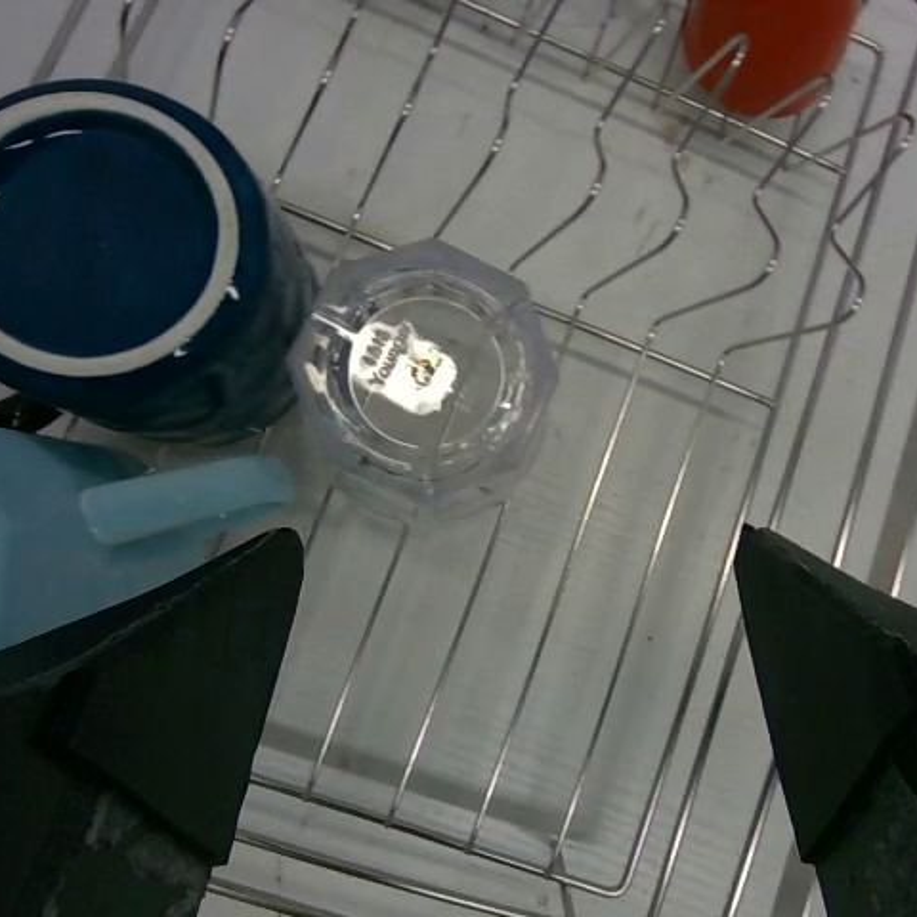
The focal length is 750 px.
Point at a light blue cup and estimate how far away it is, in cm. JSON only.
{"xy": [50, 530], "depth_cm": 16.0}
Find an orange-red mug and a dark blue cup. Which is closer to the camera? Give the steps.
Orange-red mug: at (797, 37), depth ≈ 26.9 cm
Dark blue cup: at (117, 272), depth ≈ 17.8 cm
Compare the depths: 17.8 < 26.9
Closer: dark blue cup
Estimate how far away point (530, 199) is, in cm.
31.5
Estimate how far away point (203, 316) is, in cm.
17.8
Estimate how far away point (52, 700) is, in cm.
8.3
